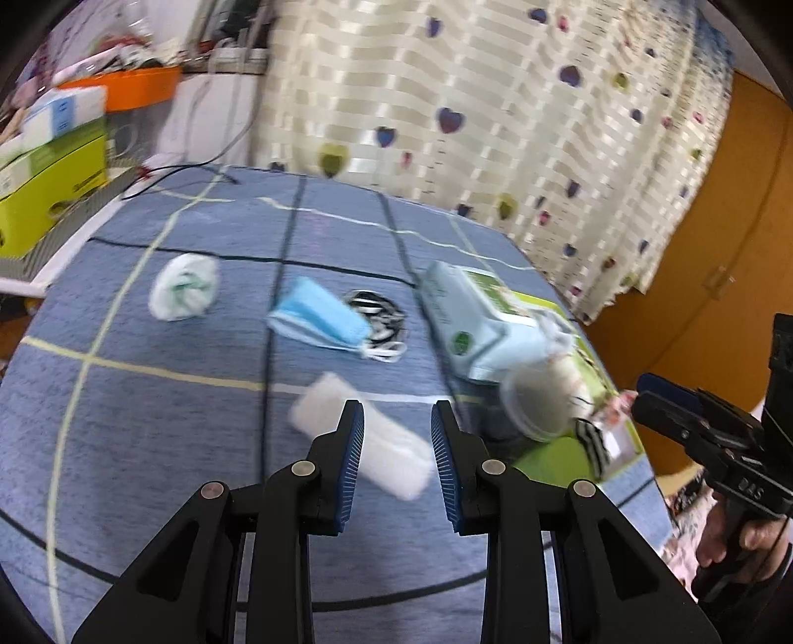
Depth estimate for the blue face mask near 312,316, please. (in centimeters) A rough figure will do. About 25 centimeters.
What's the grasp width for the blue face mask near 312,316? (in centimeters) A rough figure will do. My estimate is 5 centimeters.
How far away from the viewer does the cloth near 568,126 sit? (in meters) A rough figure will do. The camera is 0.54 meters from the cloth near 568,126.
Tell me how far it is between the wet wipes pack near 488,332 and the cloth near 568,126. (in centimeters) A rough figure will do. Roughly 67 centimeters.
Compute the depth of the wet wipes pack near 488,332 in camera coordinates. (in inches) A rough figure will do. It's about 11 inches away.
